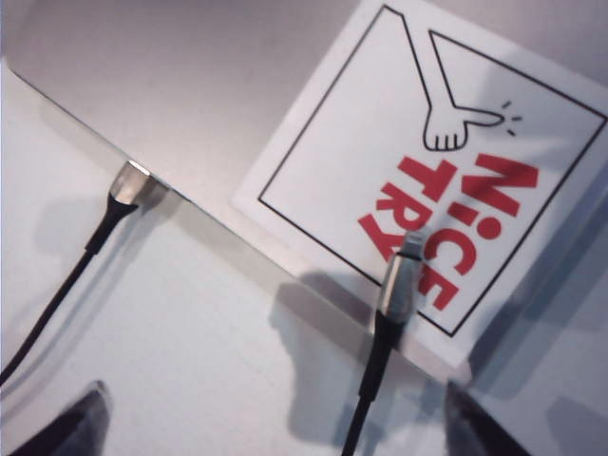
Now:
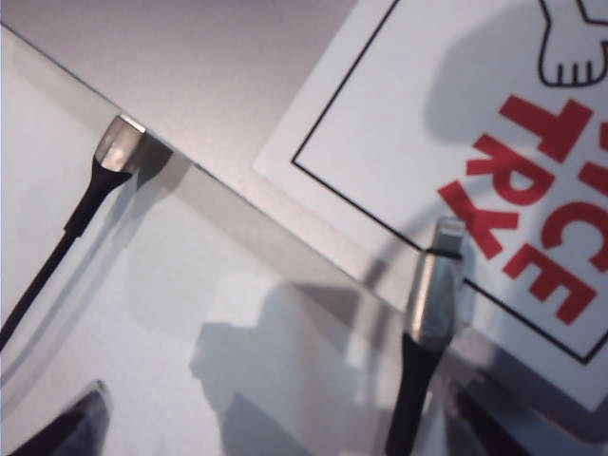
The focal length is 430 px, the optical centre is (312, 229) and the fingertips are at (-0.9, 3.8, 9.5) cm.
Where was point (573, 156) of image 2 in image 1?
[444, 197]
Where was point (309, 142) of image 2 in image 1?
[270, 185]
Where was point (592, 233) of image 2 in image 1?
[455, 249]
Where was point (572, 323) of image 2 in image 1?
[443, 309]
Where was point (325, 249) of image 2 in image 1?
[282, 262]
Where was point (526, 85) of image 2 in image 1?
[415, 149]
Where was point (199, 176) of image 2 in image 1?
[190, 207]
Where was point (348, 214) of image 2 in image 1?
[297, 236]
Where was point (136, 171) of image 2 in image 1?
[141, 203]
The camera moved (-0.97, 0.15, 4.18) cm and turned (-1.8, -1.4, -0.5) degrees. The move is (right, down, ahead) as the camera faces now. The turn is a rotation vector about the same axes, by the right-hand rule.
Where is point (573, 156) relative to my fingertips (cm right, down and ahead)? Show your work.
Match in image 1: (444, 197)
Lens distortion: small
Without the rotation = (444, 197) rotated by (1.8, 1.4, 0.5) degrees = (456, 184)
Parallax in x = 456 - 573 = -117 px
Pixels from centre = 456 - 312 = 144 px
Depth = (focal length · move right - pixels from centre · move ahead) / parallax = (430 · (-0.97) - 144 · 4.18) / (-117) = (-417.1 - 601.92) / (-117) = -1019.02 / (-117) = 8.7 cm
Right of the camera = (x - centre x) · depth / focal length = (573 - 312) · 8.7 / 430 = 5.3 cm
Down from the camera = (y - centre y) · depth / focal length = (156 - 229) · 8.7 / 430 = -1.5 cm
From the fingertips = (right, down, depth) - fingertips = (5.3, -1.5, 8.7) - (-0.9, 3.8, 9.5) = (6.2, -5.3, -0.8) cm
Would closing now pinch that exact spot? no
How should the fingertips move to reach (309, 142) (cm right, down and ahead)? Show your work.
Match in image 1: (270, 185)
Lens distortion: small
Without the rotation = (270, 185) rotated by (1.8, 1.4, 0.5) degrees = (281, 171)
Parallax in y = 171 - 142 = 29 px
Pixels from centre = 171 - 229 = -58 px
Depth = (focal length · move down - pixels from centre · move ahead) / parallax = (430 · 0.15 - (-58) · 4.18) / 29 = (64.5 - (-242.44)) / 29 = 306.94 / 29 = 10.6 cm
Right of the camera = (x - centre x) · depth / focal length = (309 - 312) · 10.6 / 430 = -0.1 cm
Down from the camera = (y - centre y) · depth / focal length = (142 - 229) · 10.6 / 430 = -2.1 cm
From the fingertips = (right, down, depth) - fingertips = (-0.1, -2.1, 10.6) - (-0.9, 3.8, 9.5) = (0.8, -5.9, 1.1) cm
Would closing now pinch that exact spot? no
